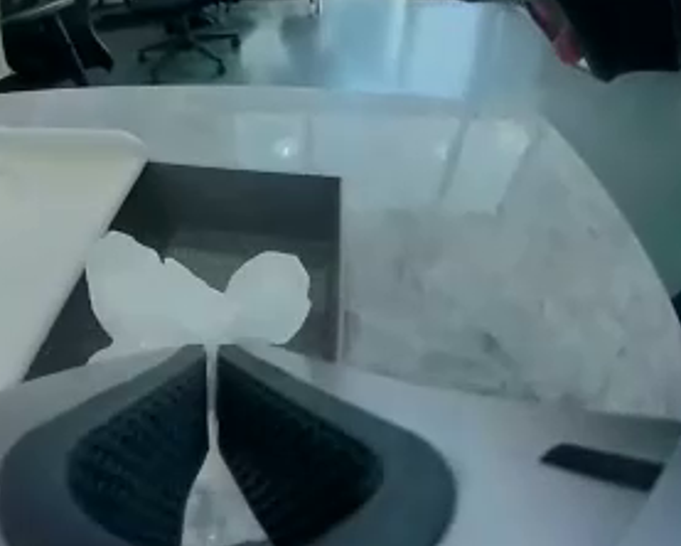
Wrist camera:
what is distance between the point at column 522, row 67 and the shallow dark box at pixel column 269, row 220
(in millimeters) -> 2375 millimeters
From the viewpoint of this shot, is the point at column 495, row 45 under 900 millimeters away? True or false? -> False
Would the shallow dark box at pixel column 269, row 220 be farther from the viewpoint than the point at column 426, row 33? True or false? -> False
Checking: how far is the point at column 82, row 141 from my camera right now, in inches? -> 6.3 inches
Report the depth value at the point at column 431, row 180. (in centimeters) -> 29.0 centimeters
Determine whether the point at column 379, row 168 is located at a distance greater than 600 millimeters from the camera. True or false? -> False
